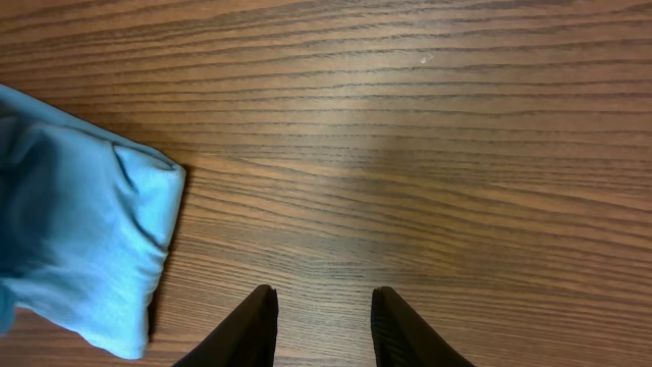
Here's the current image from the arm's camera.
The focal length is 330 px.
On which side, left or right, of the fingers is the cloth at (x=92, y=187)?
left

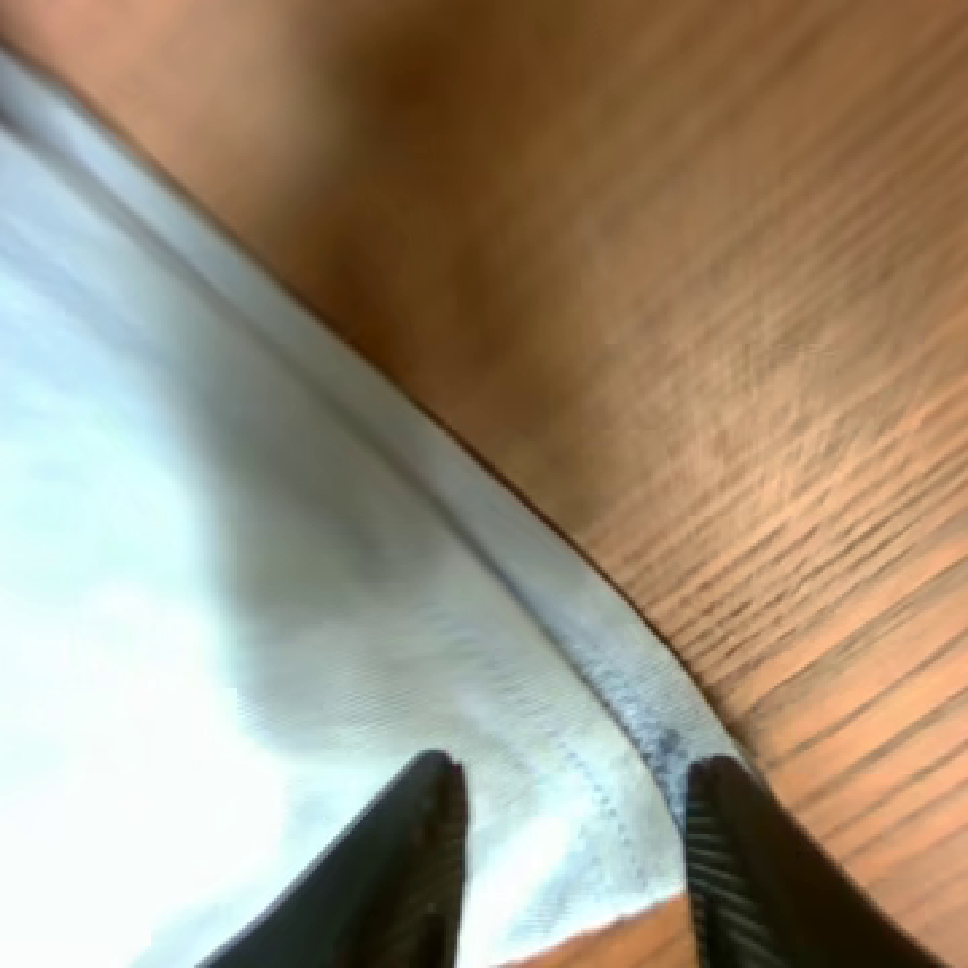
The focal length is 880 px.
On which side, left or right, of the fingers is the cloth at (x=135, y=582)?
left

